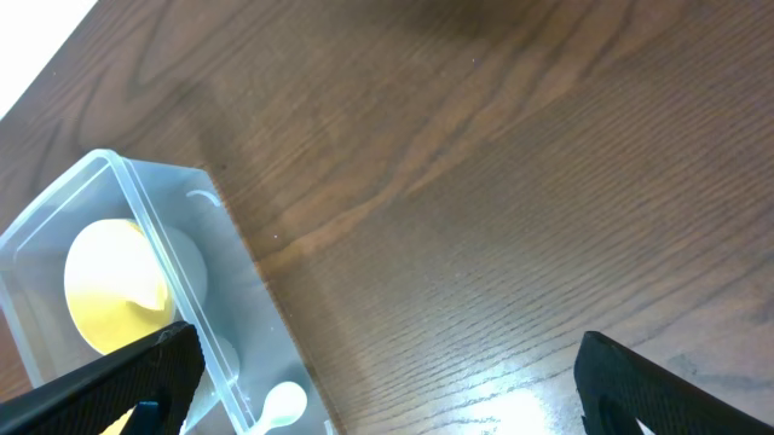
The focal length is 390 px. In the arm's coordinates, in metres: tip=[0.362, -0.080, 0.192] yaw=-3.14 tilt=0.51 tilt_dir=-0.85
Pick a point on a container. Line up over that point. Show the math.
Container: pixel (85, 195)
Spot straight below the gripper: (480, 250)
Gap right in the image ≈ -0.299 m
Gap up in the image ≈ 0.038 m
Image right, in the arm's axes = (cos(yaw), sin(yaw)) = (cos(-3.14), sin(-3.14)) = (-1.000, -0.002)
Image up, in the arm's axes = (-sin(yaw), cos(yaw)) = (0.002, -1.000)
Move = gap right × image right + gap up × image up = -0.299 × (-1.000, -0.002) + 0.038 × (0.002, -1.000) = (0.299, -0.037) m
Goal = tip + move = (0.362, -0.080) + (0.299, -0.037) = (0.661, -0.117) m
Length of the move = √(0.299² + (-0.037)²) = 0.301 m
Lined up before the move (within 0.02 m)? 0.301 ≥ 0.02, so no
